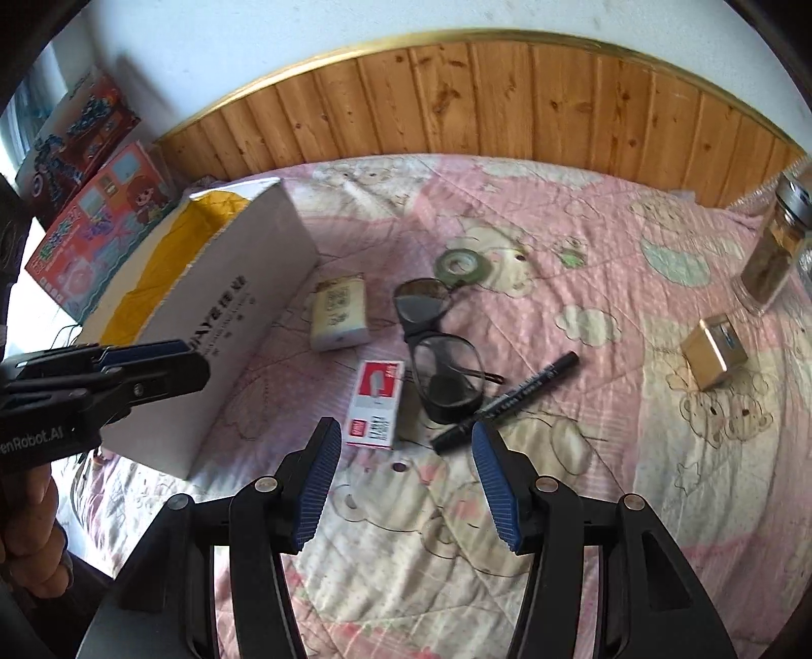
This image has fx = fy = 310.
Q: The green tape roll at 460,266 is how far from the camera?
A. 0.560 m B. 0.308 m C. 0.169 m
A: B.
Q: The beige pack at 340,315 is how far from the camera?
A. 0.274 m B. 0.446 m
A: A.
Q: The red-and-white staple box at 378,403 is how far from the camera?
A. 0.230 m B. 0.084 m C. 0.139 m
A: A.
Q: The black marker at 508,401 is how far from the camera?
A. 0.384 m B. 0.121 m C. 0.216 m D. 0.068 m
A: C.
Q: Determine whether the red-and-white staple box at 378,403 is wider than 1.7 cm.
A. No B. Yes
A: B.
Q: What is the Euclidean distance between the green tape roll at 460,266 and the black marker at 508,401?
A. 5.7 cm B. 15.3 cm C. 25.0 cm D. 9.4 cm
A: B.
